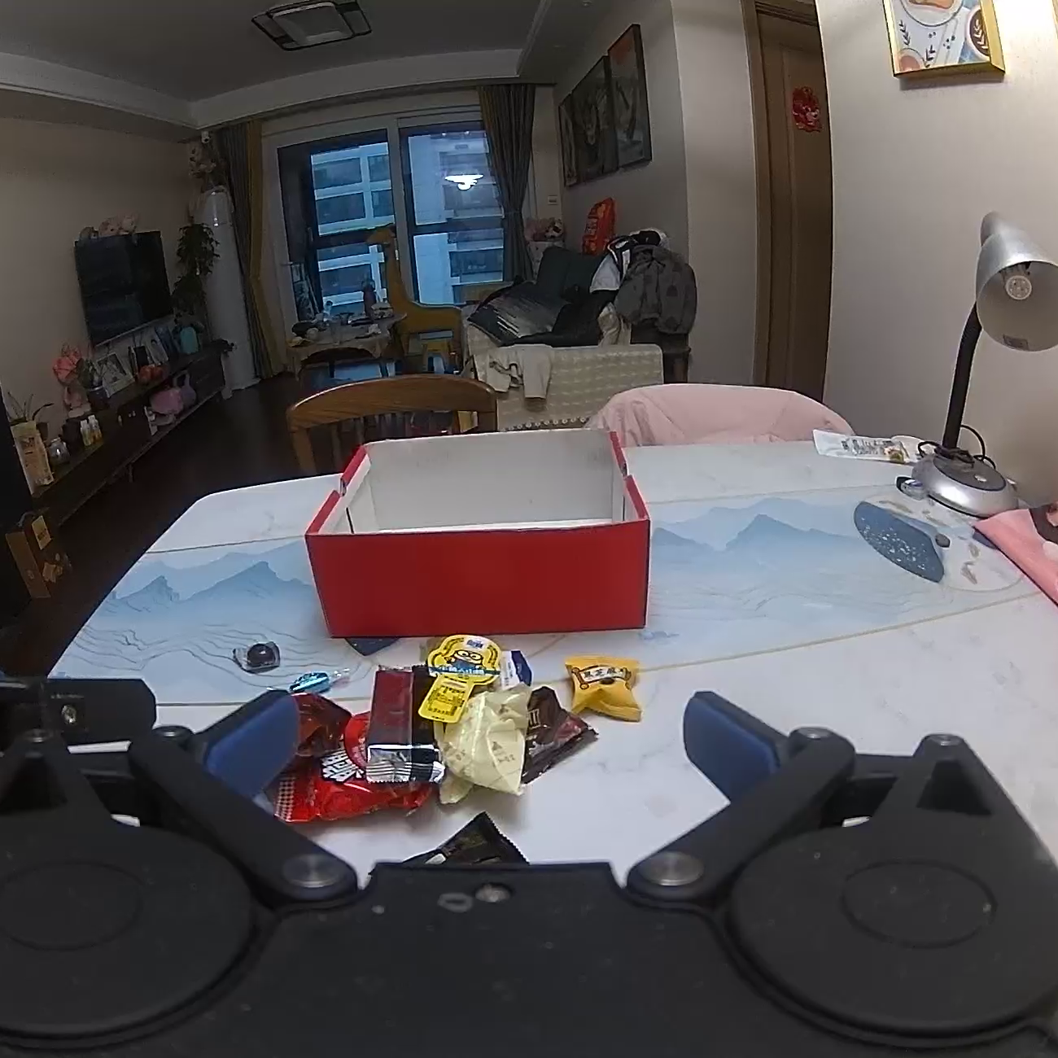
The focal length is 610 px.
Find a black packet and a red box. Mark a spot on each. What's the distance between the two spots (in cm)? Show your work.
Black packet: at (478, 842), depth: about 32.0 cm
Red box: at (483, 534), depth: about 46.8 cm
Offset across the image: about 18.1 cm
Depth offset = 46.8 - 32.0 = 14.8 cm
Straight-line distance = sqrt(offset across the image^2 + depth offset^2) = sqrt(18.1^2 + 14.8^2) = 23.4 cm
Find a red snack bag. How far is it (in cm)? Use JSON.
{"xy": [329, 788], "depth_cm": 35.4}
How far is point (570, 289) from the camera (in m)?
2.75
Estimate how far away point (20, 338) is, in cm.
229.3
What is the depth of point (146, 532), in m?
2.48
